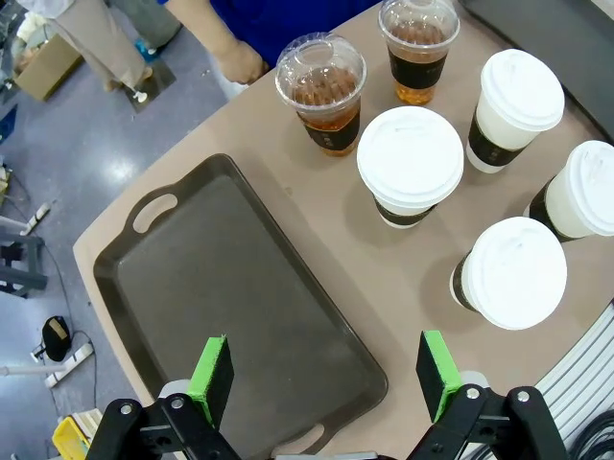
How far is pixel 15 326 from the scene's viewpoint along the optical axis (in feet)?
5.464

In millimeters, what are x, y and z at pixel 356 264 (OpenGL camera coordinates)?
(62, -36, -427)

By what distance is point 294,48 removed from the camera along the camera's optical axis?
0.308 metres

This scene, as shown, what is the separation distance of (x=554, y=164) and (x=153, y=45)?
6.717 ft

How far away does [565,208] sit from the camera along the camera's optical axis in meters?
0.261

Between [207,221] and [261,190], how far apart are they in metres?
0.090

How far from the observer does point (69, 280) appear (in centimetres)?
160.6

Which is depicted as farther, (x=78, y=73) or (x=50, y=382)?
(x=78, y=73)

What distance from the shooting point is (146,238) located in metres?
0.496

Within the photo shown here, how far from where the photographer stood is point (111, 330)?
482mm

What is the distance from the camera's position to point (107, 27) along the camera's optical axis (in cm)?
125.3

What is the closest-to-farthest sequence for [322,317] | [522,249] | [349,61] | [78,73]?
[522,249] < [349,61] < [322,317] < [78,73]

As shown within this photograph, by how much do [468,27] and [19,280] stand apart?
218.9 cm

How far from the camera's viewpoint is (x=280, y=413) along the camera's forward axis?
15.95 inches

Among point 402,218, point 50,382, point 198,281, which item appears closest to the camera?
point 402,218

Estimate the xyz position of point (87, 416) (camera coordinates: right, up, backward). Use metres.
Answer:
(-1.096, -0.910, -1.328)

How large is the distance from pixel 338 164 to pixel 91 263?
439 mm

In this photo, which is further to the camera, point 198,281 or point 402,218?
point 198,281

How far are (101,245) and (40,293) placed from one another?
1726mm

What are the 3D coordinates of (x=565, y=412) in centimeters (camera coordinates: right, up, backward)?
(46.2, -31.6, -43.4)

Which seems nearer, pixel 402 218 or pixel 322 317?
pixel 402 218

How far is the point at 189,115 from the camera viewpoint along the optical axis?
1604 mm

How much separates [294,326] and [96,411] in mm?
1637
